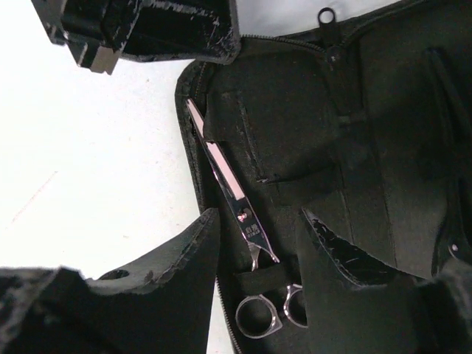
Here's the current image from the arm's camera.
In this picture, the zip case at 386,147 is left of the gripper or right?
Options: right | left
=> right
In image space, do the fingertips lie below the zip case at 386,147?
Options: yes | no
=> yes
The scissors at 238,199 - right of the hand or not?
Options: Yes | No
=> No
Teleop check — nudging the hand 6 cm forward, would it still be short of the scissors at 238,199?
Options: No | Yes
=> No
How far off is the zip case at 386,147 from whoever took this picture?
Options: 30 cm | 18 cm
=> 18 cm
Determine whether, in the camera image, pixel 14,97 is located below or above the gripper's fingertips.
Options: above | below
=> above
